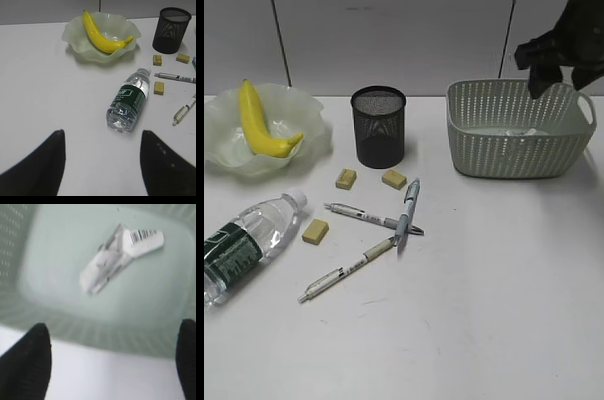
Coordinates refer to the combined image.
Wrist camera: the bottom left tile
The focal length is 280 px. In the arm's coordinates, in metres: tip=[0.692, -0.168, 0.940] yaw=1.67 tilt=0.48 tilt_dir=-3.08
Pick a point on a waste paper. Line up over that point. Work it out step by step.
Waste paper: at (117, 256)
Where the gripper would land: (109, 317)
Error right in the image ≈ 0.008 m
Error up in the image ≈ 0.058 m
Image right, in the arm's axes = (cos(yaw), sin(yaw)) = (cos(1.67), sin(1.67)) = (-0.099, 0.995)
Image up, in the arm's axes = (-sin(yaw), cos(yaw)) = (-0.995, -0.099)
Move = error right × image right + error up × image up = 0.008 × (-0.099, 0.995) + 0.058 × (-0.995, -0.099) = (-0.059, 0.002) m
Goal = tip + move = (0.692, -0.168) + (-0.059, 0.002) = (0.633, -0.166) m
Length of the move = √((-0.059)² + 0.002²) = 0.059 m
Lined up to begin with (within 0.02 m)? 0.059 ≥ 0.02, so no
